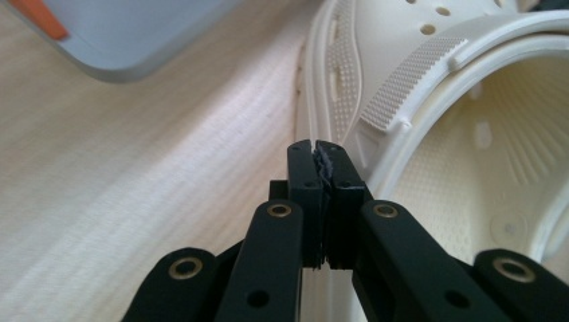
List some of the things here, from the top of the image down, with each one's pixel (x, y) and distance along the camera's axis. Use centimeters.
- gray plastic tray: [110, 40]; 14.3 cm
- white clog shoe: [455, 113]; 18.0 cm

